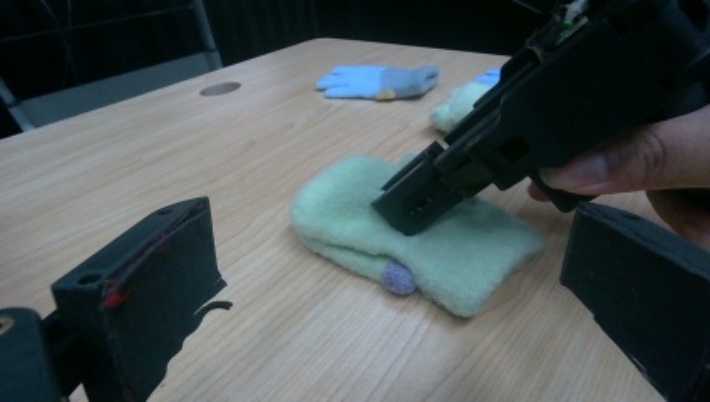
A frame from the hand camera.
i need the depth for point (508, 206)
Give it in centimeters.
around 20.7 centimeters
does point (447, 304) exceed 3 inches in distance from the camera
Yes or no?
yes
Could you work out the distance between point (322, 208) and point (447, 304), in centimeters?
around 7.5 centimeters
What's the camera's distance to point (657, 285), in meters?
around 0.062 meters
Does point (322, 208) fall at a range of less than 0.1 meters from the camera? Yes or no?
no
